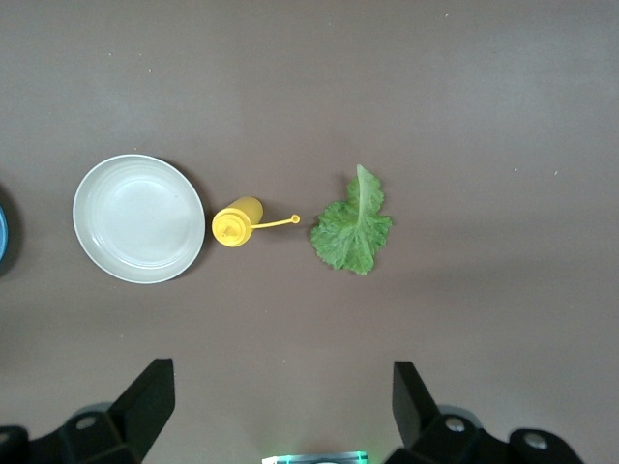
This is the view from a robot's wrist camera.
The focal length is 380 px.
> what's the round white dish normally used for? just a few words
serving food
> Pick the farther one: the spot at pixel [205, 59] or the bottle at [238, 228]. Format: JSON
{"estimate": "spot at pixel [205, 59]"}
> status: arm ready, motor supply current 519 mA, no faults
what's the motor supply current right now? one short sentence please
the motor supply current is 519 mA.
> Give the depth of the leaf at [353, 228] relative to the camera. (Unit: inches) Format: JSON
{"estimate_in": 22.5}
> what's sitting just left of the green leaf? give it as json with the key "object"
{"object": "yellow squeeze bottle"}
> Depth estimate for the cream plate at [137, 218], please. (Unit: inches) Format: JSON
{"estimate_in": 22.8}
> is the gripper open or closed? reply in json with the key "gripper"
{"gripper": "open"}
